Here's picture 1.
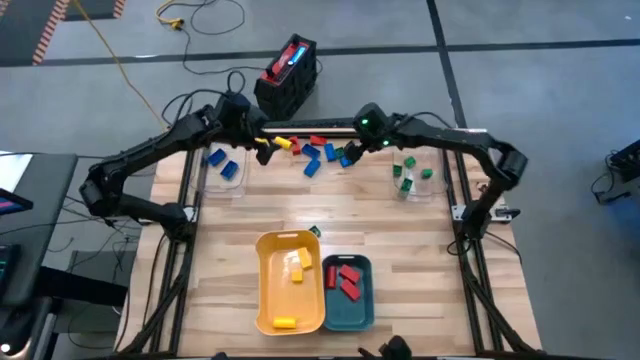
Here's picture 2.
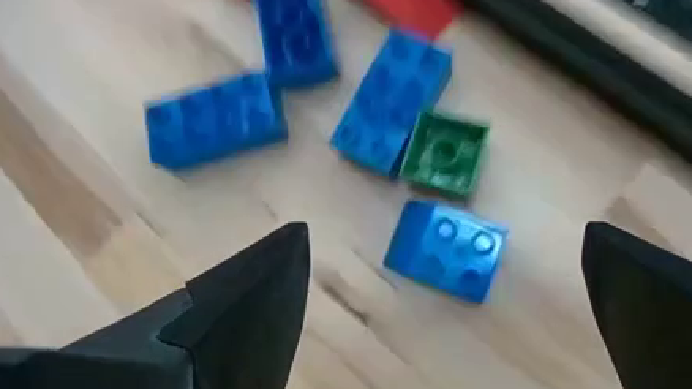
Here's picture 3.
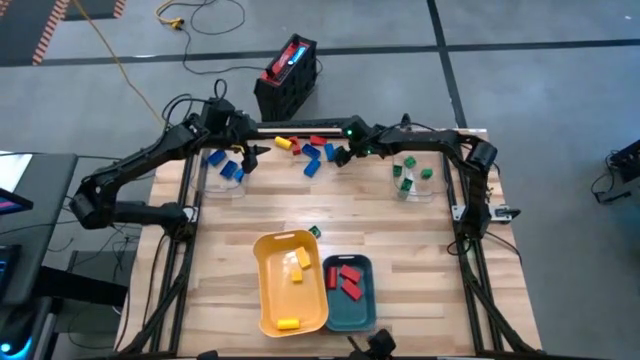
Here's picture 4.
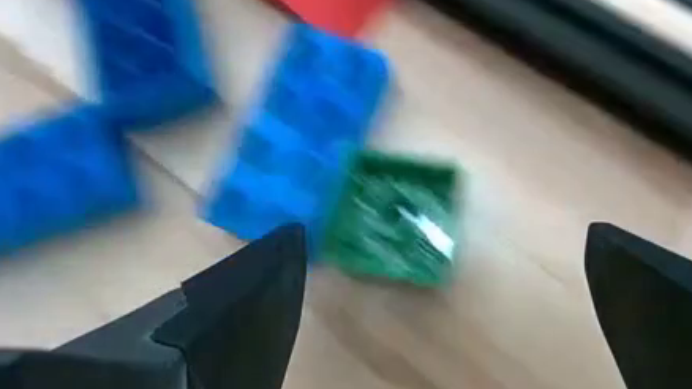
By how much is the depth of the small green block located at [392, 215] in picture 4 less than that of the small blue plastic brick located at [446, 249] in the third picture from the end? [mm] 73
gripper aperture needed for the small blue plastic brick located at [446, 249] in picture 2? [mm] 45
